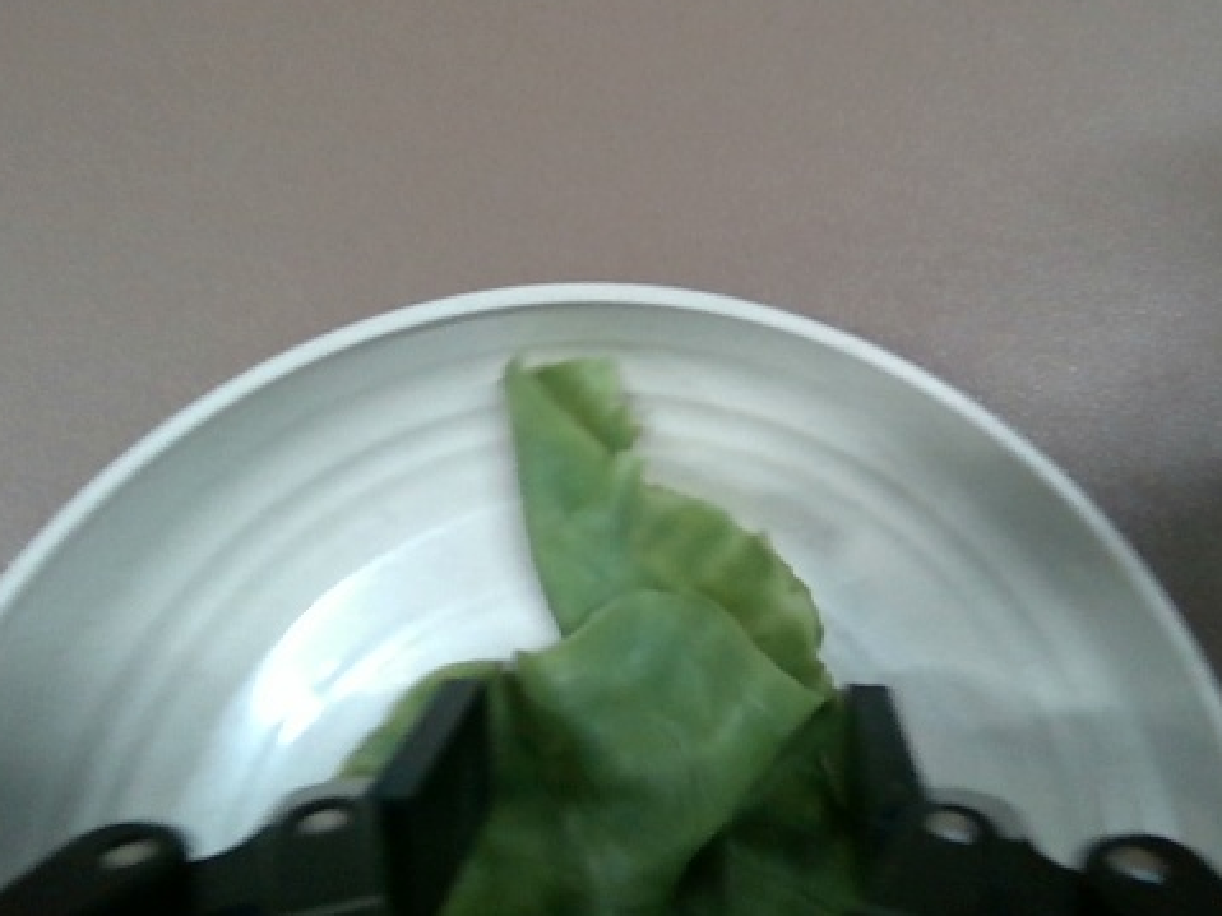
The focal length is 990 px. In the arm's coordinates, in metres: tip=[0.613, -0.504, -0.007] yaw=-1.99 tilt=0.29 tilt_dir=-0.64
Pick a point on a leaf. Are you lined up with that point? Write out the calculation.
Leaf: at (649, 657)
Spot straight below the gripper: (667, 760)
Offset right in the picture ≈ -0.002 m
Offset up in the picture ≈ 0.019 m
Picture right, in the arm's axes = (cos(yaw), sin(yaw)) = (cos(-1.99), sin(-1.99)) = (-0.407, -0.913)
Picture up, in the arm's axes = (-sin(yaw), cos(yaw)) = (0.913, -0.407)
Move = offset right × picture right + offset up × picture up = -0.002 × (-0.407, -0.913) + 0.019 × (0.913, -0.407) = (0.018, -0.006) m
Goal = tip + move = (0.613, -0.504) + (0.018, -0.006) = (0.631, -0.510) m
Length of the move = √(0.018² + (-0.006)²) = 0.019 m
Lined up (within 0.02 m)? 0.019 < 0.02, so yes
